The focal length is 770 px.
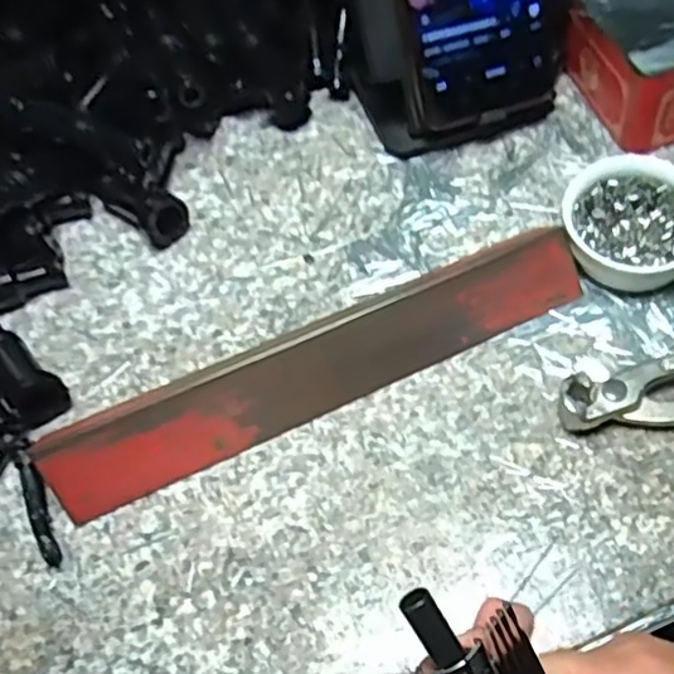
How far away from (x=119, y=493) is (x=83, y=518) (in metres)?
0.018

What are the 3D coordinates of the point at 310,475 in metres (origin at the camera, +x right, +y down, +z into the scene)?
(-0.012, 0.063, 0.358)

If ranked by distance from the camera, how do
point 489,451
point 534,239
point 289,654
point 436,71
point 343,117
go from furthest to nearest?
point 343,117 > point 436,71 > point 534,239 > point 489,451 > point 289,654

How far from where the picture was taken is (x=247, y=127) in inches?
19.48

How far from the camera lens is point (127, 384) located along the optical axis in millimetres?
402

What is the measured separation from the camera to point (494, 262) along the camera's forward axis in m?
0.386

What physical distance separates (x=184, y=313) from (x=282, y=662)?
18.7 cm

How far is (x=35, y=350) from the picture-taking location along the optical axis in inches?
16.54

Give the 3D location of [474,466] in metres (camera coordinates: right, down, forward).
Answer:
(0.062, 0.058, 0.347)

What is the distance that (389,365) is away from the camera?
379 millimetres

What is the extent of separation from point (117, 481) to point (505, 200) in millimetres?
245

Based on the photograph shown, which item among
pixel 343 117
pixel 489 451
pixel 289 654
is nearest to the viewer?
pixel 289 654

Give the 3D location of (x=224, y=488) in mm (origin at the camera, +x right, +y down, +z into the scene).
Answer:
(-49, 69, 361)

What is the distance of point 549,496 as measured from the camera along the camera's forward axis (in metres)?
0.331

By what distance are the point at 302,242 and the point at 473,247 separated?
0.292 feet

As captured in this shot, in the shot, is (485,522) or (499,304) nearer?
(485,522)

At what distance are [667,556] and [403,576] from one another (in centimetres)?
11.7

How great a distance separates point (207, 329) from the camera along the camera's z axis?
415 millimetres

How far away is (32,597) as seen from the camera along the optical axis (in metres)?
0.345

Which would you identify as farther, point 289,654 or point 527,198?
point 527,198

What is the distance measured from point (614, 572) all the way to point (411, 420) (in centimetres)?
11.9

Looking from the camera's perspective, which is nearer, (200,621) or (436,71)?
(200,621)

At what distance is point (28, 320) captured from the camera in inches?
17.04
